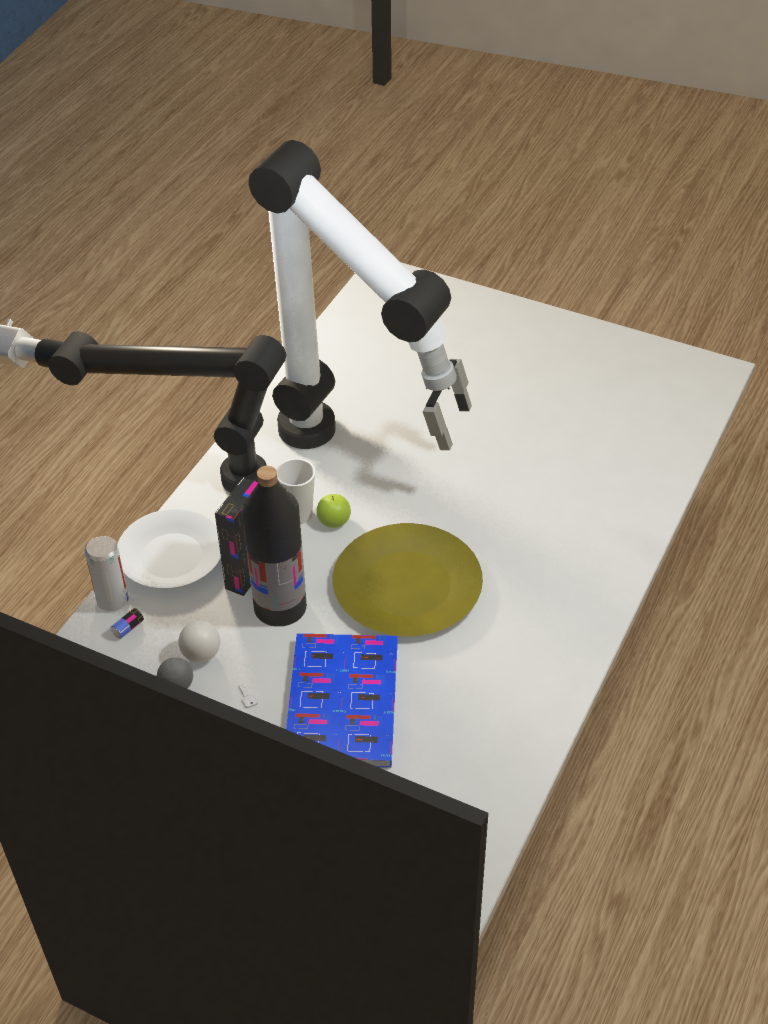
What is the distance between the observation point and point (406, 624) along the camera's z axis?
233.2 centimetres

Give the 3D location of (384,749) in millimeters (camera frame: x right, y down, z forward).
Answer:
(1, 357, 2155)

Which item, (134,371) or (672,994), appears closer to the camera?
(134,371)

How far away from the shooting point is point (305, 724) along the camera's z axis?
218.8cm

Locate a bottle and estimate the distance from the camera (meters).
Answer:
(274, 551), 2.215 meters

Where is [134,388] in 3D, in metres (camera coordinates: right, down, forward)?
(-0.716, -0.354, 4.115)

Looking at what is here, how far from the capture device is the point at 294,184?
7.334ft

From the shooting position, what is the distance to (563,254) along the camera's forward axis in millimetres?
4533

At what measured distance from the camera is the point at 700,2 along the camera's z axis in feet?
16.394

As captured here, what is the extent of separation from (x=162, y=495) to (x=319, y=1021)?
180.7 centimetres

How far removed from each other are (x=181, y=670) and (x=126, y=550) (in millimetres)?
313

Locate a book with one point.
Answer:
[345,693]

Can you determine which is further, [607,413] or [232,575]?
[607,413]

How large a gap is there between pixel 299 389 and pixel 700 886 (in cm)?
136.9

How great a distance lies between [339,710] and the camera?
220.5 centimetres

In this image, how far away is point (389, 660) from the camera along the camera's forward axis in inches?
89.41

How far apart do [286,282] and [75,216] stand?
8.329 feet

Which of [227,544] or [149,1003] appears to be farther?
[149,1003]

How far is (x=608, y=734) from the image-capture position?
10.727 feet
